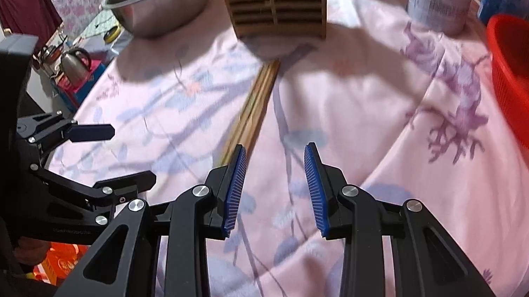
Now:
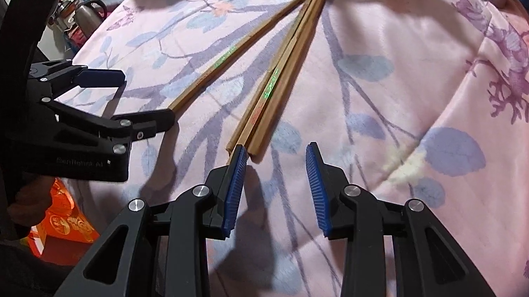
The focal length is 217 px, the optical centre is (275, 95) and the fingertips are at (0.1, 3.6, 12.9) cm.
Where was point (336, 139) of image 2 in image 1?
[281, 201]
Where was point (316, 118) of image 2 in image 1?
[266, 187]
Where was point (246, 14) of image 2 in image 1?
[211, 95]
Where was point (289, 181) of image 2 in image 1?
[249, 233]
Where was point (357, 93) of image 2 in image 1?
[298, 164]
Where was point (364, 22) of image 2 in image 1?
[309, 95]
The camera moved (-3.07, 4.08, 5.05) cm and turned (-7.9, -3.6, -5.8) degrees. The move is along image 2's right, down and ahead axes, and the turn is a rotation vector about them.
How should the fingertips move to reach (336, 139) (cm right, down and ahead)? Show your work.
In image 1: (281, 201)
Lens distortion: small
Without the rotation = (281, 201) rotated by (7.9, 3.6, 5.8) degrees = (285, 167)
Shift in x = 285 - 336 = -51 px
Pixels from centre = 285 - 275 = 10 px
Depth = (focal length * move right - pixels from centre * move ahead) / shift = (217 * (-3.07) - 10 * 5.05) / (-51) = (-666.19 - 50.5) / (-51) = -716.69 / (-51) = 14.1 cm
Right of the camera ~ 4.1 cm
Down from the camera ~ 3.0 cm
From the fingertips = (right, down, depth) - fingertips = (4.1, 3.0, 14.1) - (0.1, 3.6, 12.9) = (4.0, -0.6, 1.2) cm
Is that point where the fingertips would close? maybe
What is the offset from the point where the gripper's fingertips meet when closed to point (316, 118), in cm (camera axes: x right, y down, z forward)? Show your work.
In image 1: (266, 187)
Lens distortion: small
Without the rotation = (266, 187) rotated by (7.9, 3.6, 5.8) degrees = (272, 153)
Shift in x = 272 - 316 = -44 px
Pixels from centre = 272 - 275 = -3 px
Depth = (focal length * move right - pixels from centre * move ahead) / shift = (217 * (-3.07) - (-3) * 5.05) / (-44) = (-666.19 - (-15.15)) / (-44) = -651.04 / (-44) = 14.8 cm
Right of the camera = (x - centre x) * depth / focal length = (316 - 275) * 14.8 / 217 = 2.8 cm
Down from the camera = (y - centre y) * depth / focal length = (118 - 95) * 14.8 / 217 = 1.6 cm
From the fingertips = (right, down, depth) - fingertips = (2.8, 1.6, 14.8) - (0.1, 3.6, 12.9) = (2.7, -2.0, 1.9) cm
Is that point where the fingertips would close? no
